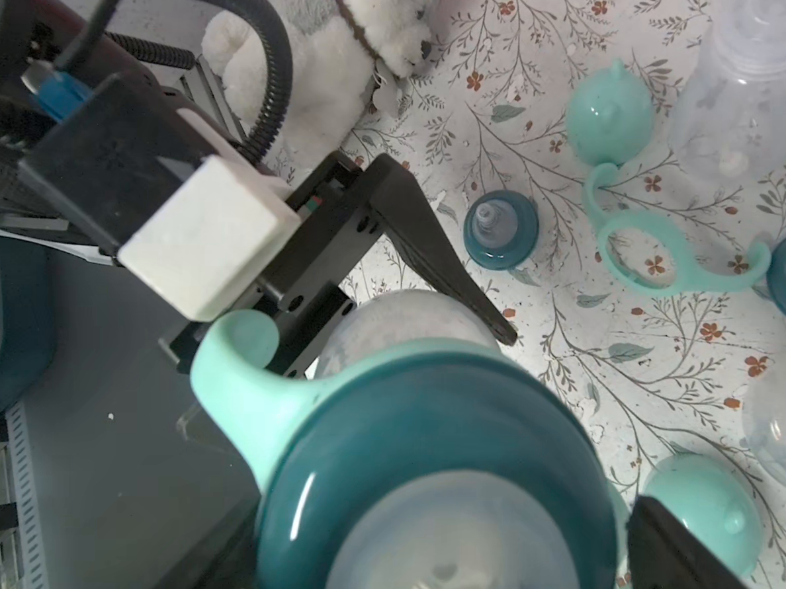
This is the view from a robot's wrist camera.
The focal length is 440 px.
how much do we translate the arm in the plane perpendicular to the gripper's axis to target the plush dog located at (355, 20)
(in mm) Roughly is fine. Positive means right and down.
Answer:
(-90, -99)
How far must you still advance to be level with the plush dog located at (355, 20)? (in mm) Roughly is fine.
Answer:
399
